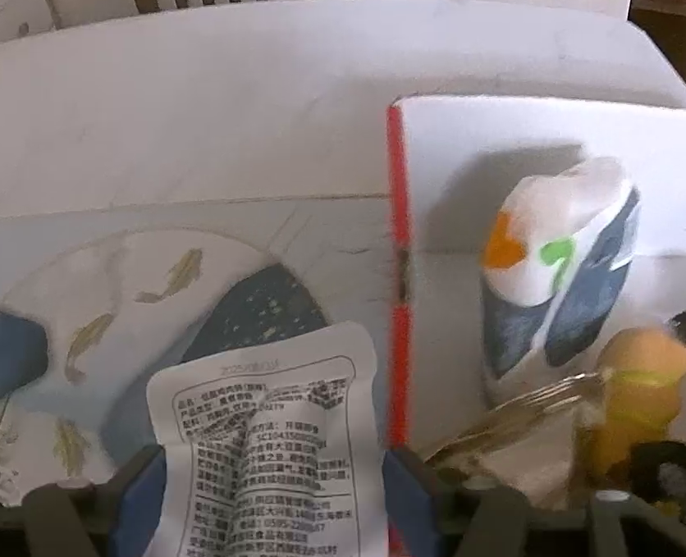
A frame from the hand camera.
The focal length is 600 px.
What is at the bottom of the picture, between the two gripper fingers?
A white packet with printed text
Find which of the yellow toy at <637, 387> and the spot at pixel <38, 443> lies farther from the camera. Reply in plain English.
Farther: the spot at pixel <38, 443>
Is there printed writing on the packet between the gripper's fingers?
Yes, there is
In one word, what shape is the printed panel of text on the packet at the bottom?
Rectangular
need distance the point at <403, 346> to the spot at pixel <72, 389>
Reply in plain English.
Estimated: 19.8 cm.
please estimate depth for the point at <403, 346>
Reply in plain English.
Approximately 19.7 cm.
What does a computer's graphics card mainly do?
Produces images for the display
